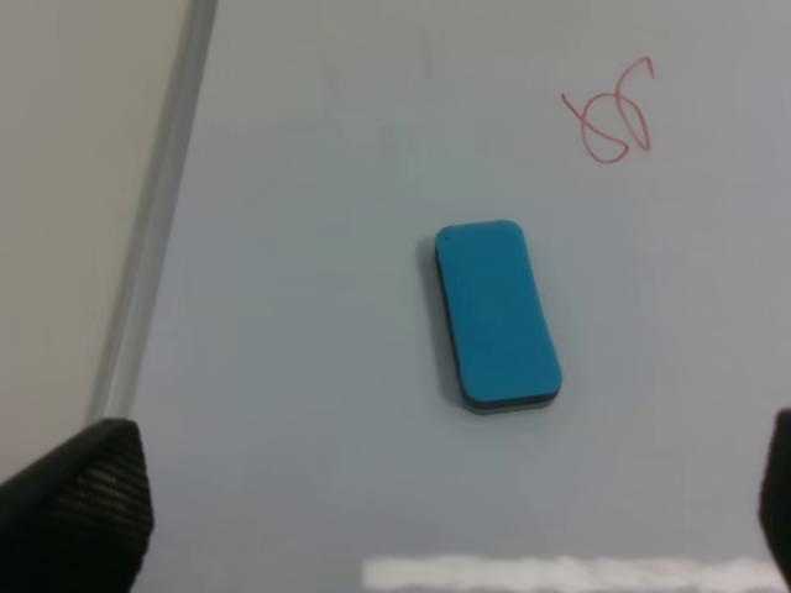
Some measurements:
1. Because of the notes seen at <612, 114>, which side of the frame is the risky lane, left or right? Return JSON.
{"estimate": "right"}
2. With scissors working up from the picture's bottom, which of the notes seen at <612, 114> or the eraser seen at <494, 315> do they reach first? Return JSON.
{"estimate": "the eraser"}
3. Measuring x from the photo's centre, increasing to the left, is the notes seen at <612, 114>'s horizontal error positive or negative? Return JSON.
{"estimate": "negative"}
